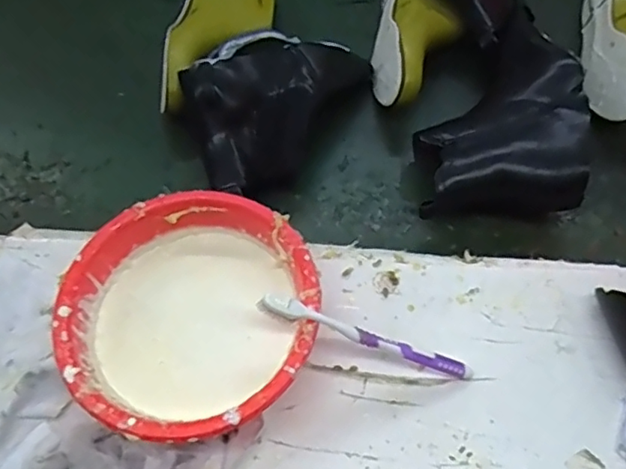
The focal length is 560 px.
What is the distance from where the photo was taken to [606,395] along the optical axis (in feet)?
1.46

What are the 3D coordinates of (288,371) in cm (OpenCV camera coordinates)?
(-1.7, 9.6, 39.4)

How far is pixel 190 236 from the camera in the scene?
0.48 m

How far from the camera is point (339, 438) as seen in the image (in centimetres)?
44.1

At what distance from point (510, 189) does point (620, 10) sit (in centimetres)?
29.8

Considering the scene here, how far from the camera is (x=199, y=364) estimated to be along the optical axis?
0.44m

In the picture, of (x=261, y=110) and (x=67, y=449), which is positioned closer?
(x=67, y=449)

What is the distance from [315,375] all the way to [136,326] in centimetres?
14.9

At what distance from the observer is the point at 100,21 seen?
1.15 metres

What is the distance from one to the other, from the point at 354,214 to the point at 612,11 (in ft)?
1.29

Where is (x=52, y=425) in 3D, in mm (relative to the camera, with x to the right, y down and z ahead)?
(-204, 149, 444)

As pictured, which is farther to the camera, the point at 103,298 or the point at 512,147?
the point at 512,147

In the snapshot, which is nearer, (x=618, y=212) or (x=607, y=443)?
(x=607, y=443)

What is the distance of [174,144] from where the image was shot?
605mm

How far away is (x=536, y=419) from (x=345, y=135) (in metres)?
0.36

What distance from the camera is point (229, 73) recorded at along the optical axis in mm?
576

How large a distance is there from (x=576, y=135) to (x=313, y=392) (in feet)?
1.11

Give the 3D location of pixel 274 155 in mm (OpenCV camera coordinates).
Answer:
(-39, -80, 572)

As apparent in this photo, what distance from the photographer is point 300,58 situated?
59.0cm

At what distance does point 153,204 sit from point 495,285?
30.3cm

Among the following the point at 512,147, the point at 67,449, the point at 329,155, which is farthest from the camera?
the point at 329,155

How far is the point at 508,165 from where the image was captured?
1.689 feet

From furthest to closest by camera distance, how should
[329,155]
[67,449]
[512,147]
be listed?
1. [329,155]
2. [512,147]
3. [67,449]
